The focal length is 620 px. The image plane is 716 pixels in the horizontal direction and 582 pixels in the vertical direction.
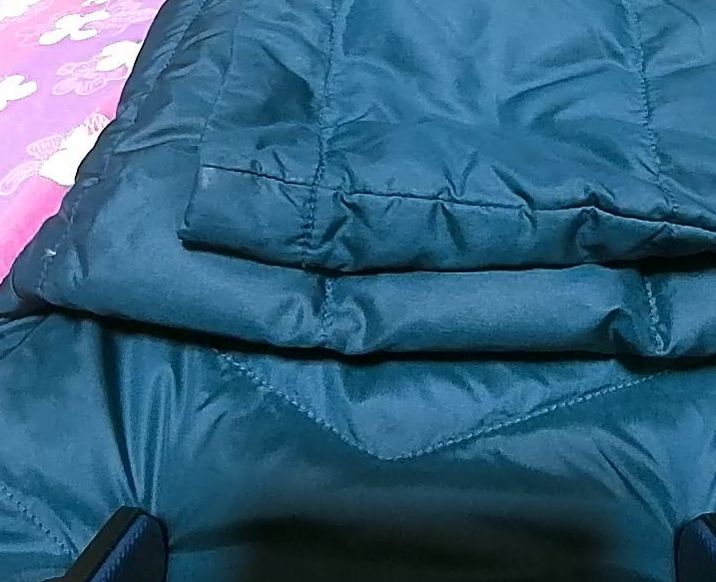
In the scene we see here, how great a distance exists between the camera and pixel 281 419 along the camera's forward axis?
115 millimetres

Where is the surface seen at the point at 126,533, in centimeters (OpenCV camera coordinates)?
(-4.0, 3.9, 9.3)

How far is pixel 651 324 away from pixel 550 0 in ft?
0.26

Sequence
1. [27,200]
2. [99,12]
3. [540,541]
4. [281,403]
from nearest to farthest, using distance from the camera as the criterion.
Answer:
[540,541], [281,403], [27,200], [99,12]

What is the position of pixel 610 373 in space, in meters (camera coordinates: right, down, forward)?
(0.050, 0.016, 0.114)

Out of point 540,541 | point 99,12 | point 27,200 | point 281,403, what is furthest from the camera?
point 99,12

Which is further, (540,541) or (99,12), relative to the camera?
(99,12)

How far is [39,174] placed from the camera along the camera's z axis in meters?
0.21

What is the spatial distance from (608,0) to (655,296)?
0.243 ft

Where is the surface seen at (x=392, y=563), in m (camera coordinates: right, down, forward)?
(0.005, 0.045, 0.096)

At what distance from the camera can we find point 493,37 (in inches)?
4.87

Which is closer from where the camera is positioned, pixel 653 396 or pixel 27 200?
pixel 653 396

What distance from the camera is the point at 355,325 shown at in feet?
0.38

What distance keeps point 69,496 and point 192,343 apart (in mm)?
41

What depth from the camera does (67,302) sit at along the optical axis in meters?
0.12

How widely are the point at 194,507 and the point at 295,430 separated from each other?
2.4cm

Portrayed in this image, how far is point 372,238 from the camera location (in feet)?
0.36

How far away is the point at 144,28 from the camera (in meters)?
0.29

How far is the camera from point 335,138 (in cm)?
11.6

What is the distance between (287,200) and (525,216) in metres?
0.04

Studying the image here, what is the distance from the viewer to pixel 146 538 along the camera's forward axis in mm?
96

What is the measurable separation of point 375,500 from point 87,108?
0.704 feet
